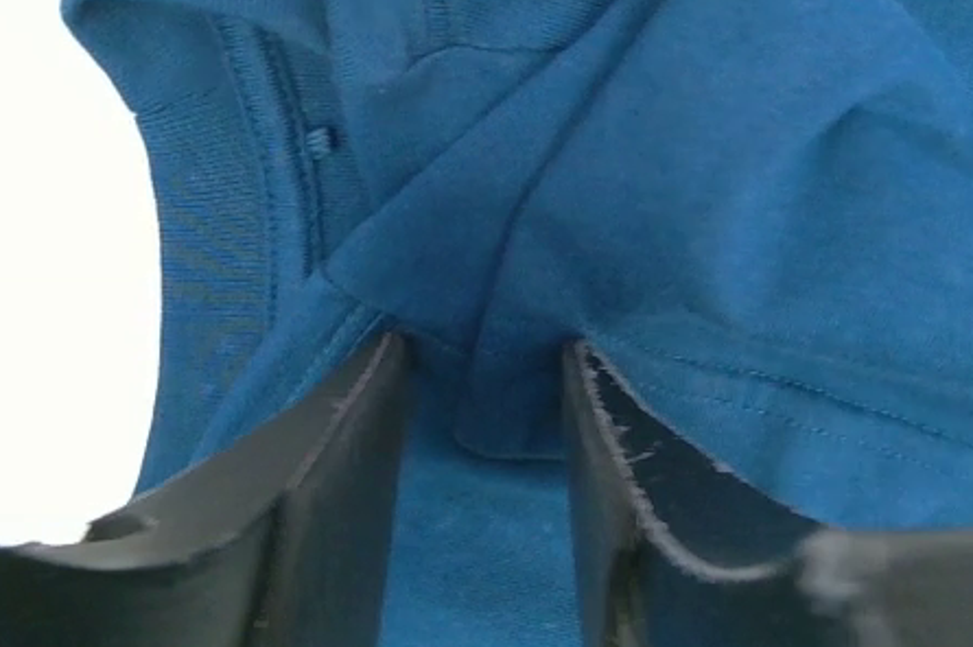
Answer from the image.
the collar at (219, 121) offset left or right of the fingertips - 4.2 centimeters to the left.
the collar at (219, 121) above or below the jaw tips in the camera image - Above.
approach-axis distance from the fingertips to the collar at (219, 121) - 2.3 centimeters.
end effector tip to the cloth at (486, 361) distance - 0.4 centimeters.
